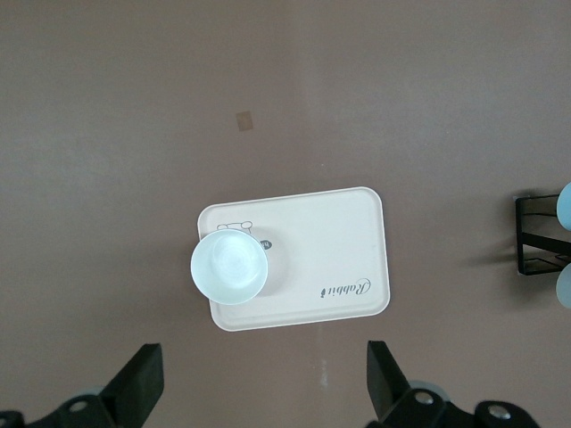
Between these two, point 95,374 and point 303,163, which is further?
point 95,374

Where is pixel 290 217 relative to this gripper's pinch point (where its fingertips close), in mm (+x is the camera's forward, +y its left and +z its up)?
(413, -14, 64)

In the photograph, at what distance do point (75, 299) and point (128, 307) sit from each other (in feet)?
0.31

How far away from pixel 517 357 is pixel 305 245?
424 millimetres

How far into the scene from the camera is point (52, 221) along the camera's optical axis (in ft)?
1.92

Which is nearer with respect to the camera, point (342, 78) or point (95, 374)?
point (342, 78)

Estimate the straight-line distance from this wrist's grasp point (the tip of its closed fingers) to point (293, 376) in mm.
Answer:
497

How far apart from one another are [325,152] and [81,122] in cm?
40.4

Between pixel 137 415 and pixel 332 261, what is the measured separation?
1.565 feet

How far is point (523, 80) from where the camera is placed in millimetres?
548

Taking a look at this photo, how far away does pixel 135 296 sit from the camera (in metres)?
0.60

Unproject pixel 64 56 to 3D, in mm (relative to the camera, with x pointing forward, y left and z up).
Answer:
(552, 361, 260)

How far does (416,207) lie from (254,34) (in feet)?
1.25

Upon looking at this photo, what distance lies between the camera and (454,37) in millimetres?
541

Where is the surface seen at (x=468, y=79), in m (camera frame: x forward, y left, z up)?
(0.549, -0.289, 0.221)

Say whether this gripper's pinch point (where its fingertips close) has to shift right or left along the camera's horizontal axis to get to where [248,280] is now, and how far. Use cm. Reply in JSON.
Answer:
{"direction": "left", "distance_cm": 5.5}

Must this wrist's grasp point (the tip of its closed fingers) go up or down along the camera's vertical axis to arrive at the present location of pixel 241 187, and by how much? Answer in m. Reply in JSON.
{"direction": "up", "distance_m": 0.112}

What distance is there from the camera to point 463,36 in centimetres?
54.1

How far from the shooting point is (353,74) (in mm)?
550

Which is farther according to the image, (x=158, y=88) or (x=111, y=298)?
(x=111, y=298)

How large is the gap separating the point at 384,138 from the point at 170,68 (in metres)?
0.36

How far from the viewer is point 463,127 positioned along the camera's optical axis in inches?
21.97

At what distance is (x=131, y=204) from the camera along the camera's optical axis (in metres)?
0.58

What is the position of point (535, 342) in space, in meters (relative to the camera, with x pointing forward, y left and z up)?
(0.598, -0.432, -0.218)

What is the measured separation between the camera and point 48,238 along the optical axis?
58.8 centimetres
